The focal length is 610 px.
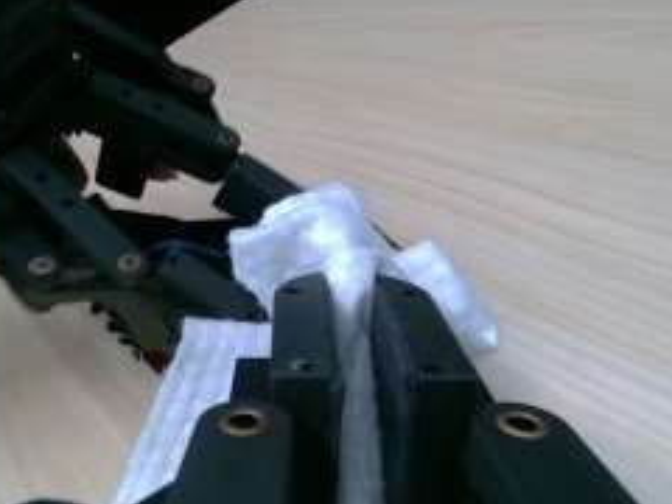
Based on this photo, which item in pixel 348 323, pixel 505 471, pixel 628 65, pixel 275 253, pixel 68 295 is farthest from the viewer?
pixel 628 65

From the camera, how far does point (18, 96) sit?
16.2cm

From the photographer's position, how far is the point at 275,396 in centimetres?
7.3

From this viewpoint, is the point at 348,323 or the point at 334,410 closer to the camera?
the point at 334,410

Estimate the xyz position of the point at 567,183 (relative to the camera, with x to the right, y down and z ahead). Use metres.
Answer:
(0.092, -0.027, 0.254)

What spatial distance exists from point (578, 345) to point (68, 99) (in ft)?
0.571

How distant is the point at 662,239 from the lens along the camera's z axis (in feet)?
0.715

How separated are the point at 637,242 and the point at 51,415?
0.230 metres

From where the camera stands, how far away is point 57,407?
23.7 centimetres

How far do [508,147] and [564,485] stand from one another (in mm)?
242

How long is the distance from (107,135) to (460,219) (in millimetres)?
141

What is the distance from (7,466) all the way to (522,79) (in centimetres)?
29.8

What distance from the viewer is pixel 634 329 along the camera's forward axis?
194 millimetres

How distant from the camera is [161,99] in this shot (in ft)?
0.620

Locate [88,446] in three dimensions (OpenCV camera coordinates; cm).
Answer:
(-9.3, 7.3, 21.8)

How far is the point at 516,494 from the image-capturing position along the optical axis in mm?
57

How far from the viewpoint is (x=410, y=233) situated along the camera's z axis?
25.8cm

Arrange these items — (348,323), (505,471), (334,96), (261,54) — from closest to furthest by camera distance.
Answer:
(505,471), (348,323), (334,96), (261,54)

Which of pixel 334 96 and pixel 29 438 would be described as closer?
pixel 29 438

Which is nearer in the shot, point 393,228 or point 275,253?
point 275,253

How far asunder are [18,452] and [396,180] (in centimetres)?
19.9

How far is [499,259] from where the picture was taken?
0.762ft

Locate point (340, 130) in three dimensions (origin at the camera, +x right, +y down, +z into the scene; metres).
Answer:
(0.002, -0.067, 0.340)
